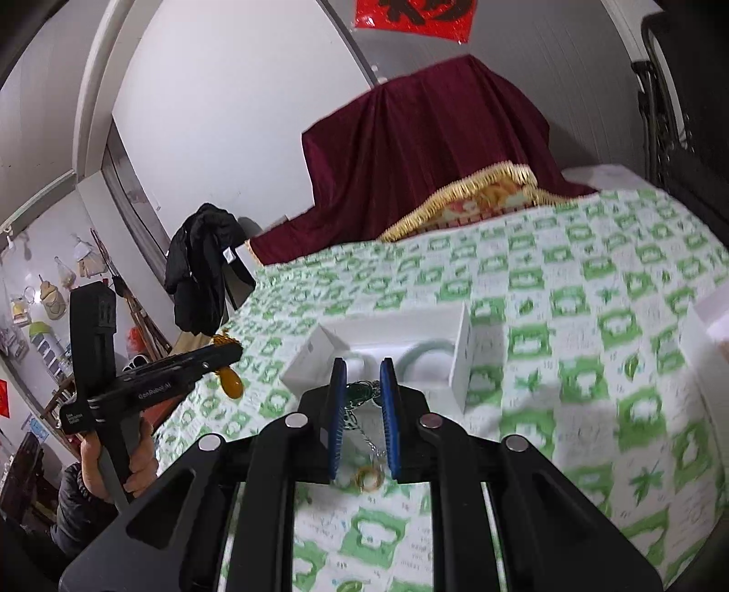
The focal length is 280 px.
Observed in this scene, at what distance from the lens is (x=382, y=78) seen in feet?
2.043

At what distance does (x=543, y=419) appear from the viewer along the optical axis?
0.162 m

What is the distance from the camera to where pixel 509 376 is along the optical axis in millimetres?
210

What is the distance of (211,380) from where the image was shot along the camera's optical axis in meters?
0.437

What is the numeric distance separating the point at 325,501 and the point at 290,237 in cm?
57.3

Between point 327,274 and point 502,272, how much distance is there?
1.205ft

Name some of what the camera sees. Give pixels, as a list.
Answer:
- green chain (358,391)

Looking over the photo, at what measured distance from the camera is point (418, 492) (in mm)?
166

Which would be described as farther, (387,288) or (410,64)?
(410,64)

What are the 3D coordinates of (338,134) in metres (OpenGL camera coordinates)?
(-0.047, 0.323, -0.483)

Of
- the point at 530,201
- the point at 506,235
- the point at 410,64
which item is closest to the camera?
the point at 506,235

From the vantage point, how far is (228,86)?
2.505 ft

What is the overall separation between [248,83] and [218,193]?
55.5 cm

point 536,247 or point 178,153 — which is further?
point 178,153

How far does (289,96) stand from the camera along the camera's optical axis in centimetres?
73.3

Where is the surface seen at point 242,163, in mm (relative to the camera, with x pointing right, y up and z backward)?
(-491, 552, -972)

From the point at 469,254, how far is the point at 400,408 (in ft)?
1.173

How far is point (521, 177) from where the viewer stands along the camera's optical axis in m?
0.345
